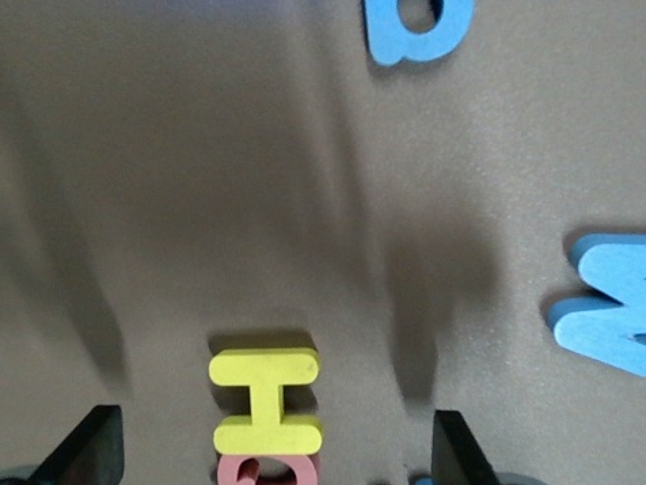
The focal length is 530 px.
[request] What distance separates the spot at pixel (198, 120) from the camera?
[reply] 13.4 centimetres
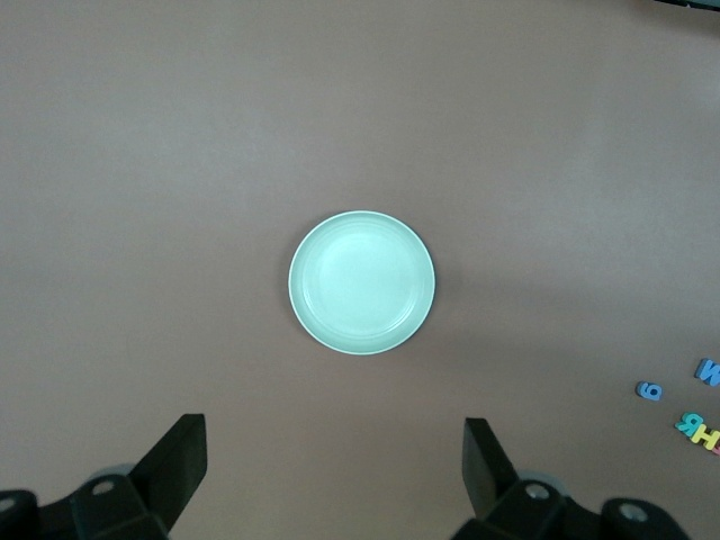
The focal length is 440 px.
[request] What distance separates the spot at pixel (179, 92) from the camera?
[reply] 58.2 centimetres
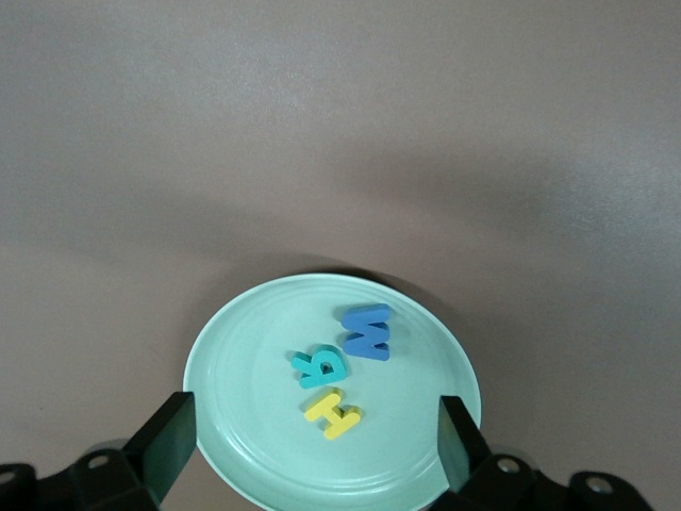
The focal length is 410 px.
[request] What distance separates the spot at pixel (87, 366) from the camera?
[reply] 31.6 centimetres
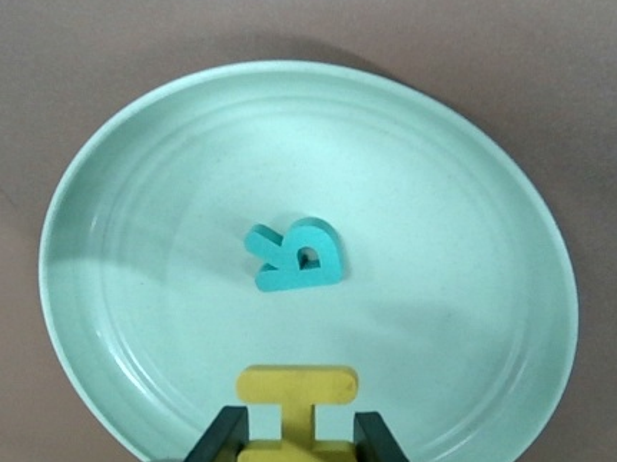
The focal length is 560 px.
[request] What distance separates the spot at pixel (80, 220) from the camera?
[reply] 21.1 centimetres
